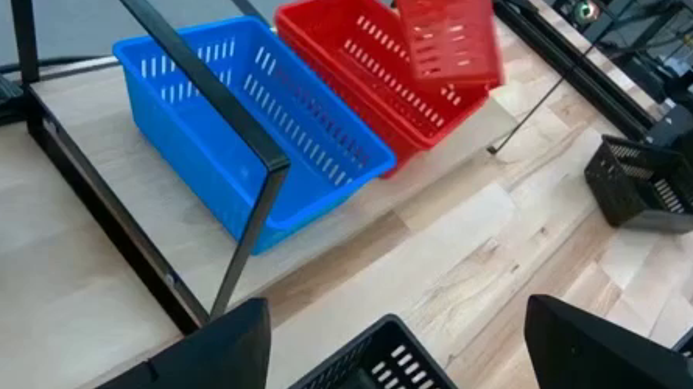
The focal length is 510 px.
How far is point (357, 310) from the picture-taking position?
0.380 m

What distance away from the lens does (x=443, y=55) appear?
0.402 meters

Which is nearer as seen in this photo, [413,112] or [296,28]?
[296,28]

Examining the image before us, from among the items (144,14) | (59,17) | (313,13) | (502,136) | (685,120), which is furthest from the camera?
(59,17)

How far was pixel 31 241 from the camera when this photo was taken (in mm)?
316

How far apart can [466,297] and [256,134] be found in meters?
0.294

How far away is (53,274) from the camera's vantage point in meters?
0.309

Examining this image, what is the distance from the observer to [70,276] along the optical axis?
12.29 inches

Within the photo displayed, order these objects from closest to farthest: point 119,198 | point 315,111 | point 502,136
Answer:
point 119,198 → point 315,111 → point 502,136

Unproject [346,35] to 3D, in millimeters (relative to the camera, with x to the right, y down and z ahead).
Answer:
(0, -148, 484)

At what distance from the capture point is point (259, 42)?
378 millimetres

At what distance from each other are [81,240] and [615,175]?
561mm

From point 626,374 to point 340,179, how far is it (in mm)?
301

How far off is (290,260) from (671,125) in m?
0.689

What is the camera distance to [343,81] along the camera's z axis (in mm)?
380

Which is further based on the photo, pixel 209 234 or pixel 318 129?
pixel 318 129

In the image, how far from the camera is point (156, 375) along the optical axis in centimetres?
6.8

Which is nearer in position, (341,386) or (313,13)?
(341,386)

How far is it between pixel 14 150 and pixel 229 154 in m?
0.146

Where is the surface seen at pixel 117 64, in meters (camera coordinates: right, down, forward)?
(-0.172, -0.097, 0.388)

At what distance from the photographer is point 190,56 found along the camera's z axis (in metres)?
0.217

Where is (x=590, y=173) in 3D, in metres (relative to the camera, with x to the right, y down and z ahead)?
(0.305, -0.026, 0.627)

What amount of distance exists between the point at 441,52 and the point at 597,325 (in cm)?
34.6
